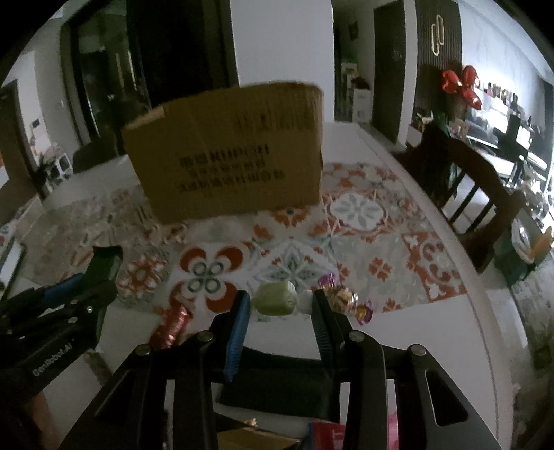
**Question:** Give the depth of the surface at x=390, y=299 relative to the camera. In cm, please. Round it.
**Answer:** Somewhere near 18 cm.

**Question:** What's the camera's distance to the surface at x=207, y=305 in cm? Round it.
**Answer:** I'd say 19 cm.

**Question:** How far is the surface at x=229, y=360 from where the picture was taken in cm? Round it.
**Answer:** It's about 6 cm away.

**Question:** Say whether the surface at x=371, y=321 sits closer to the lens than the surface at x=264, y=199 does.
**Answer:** yes

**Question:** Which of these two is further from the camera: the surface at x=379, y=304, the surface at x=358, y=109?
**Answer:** The surface at x=358, y=109 is further away.

